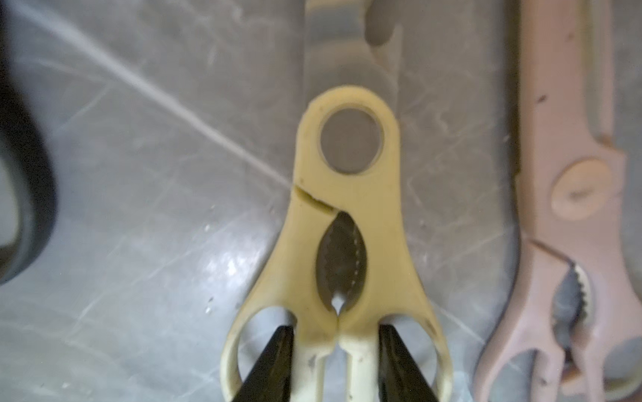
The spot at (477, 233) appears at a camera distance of 3.4 inches.
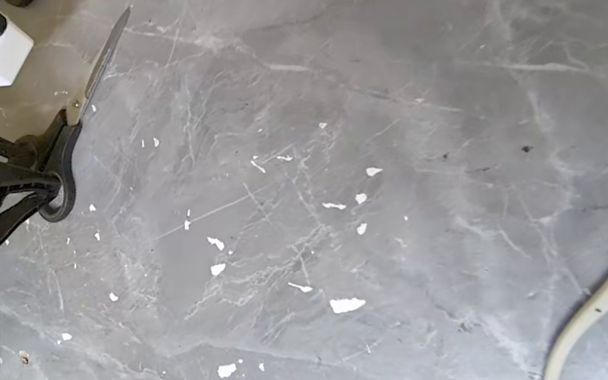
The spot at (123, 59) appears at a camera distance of 12.0 inches.
